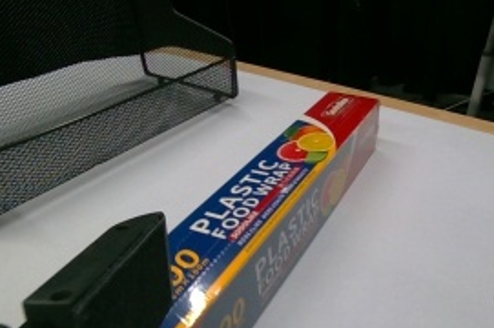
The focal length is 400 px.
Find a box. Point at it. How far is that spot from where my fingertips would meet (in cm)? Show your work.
Where the fingertips would meet: pixel (331, 223), depth ~ 11.2 cm
Box: pixel (239, 241), depth ~ 21.7 cm
Forward = object depth - fingertip depth = 21.7 - 11.2 = 10.5 cm
Right of the fingertips ~ -4.2 cm
Down from the fingertips ~ 1.6 cm
Distance = sqrt(forward**2 + right**2 + down**2) = sqrt(10.5**2 + (-4.2)**2 + 1.6**2) = 11.4 cm
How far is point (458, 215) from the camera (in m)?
0.32
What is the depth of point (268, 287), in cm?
24.4
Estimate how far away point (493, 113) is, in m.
1.96
